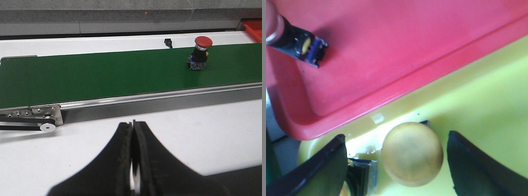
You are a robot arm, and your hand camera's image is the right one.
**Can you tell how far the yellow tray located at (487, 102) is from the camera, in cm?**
about 18.8 centimetres

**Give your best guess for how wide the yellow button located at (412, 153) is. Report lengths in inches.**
about 1.5 inches

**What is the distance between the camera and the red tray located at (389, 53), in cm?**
about 21.4 centimetres

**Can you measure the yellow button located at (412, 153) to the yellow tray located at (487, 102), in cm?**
about 10.4 centimetres

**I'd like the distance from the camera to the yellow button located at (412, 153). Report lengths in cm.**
about 12.1 centimetres

